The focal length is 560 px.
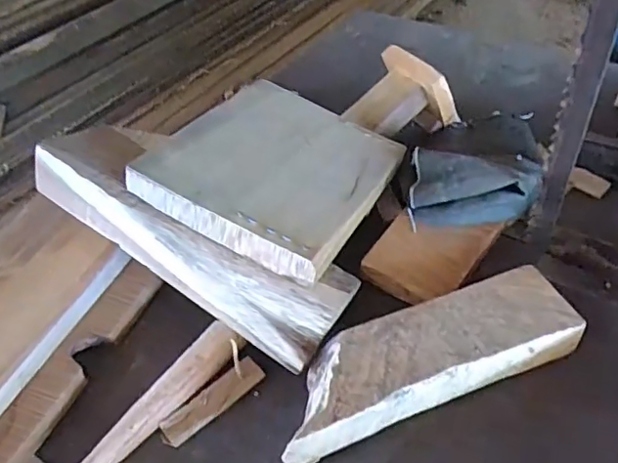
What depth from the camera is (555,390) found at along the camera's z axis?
1.115ft

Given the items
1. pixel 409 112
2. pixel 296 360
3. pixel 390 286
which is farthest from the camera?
pixel 409 112

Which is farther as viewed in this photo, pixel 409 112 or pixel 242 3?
pixel 242 3

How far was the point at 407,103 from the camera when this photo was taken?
49.9 centimetres

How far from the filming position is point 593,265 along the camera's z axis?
0.421m

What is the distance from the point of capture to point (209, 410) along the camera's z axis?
0.343 metres

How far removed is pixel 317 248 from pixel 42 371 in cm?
19.3

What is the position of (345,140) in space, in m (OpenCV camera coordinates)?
(0.029, -0.073, 0.445)

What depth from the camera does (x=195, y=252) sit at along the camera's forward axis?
36.3 centimetres

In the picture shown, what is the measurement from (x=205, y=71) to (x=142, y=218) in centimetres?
129.3

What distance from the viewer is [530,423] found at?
12.87 inches

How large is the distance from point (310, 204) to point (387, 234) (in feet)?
0.243

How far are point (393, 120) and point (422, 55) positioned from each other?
0.210m

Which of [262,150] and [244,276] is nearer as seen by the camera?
[244,276]

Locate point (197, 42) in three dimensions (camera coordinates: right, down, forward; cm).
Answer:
(-31.1, -52.6, 154.6)

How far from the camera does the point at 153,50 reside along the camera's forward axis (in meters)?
1.447

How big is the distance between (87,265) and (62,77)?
1078 millimetres

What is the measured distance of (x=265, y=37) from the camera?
1.744 meters

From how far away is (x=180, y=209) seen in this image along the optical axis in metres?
0.361

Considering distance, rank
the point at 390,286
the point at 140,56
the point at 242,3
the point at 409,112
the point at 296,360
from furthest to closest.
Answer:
the point at 242,3, the point at 140,56, the point at 409,112, the point at 390,286, the point at 296,360

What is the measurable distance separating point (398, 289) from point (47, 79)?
1185mm

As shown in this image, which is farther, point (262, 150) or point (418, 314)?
point (262, 150)

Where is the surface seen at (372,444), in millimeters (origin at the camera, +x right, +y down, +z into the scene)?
(37, 125, 328)
